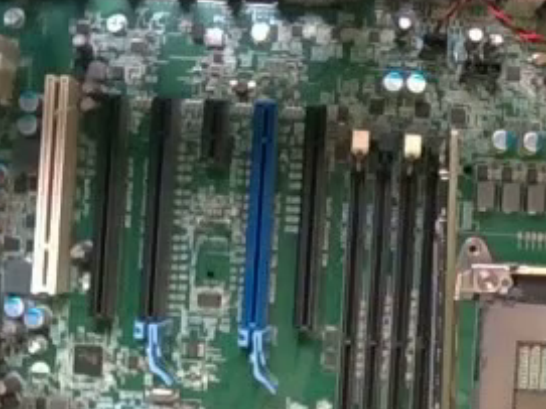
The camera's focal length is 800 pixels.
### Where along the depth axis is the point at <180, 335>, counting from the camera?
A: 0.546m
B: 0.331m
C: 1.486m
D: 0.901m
B: 0.331m

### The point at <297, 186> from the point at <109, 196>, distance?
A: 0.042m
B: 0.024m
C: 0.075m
C: 0.075m

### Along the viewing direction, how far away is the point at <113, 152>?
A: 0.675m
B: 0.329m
B: 0.329m

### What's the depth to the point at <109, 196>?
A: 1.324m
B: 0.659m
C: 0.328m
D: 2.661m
C: 0.328m

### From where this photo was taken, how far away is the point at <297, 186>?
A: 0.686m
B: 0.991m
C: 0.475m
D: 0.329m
D: 0.329m

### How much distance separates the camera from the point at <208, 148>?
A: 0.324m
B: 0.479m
A: 0.324m

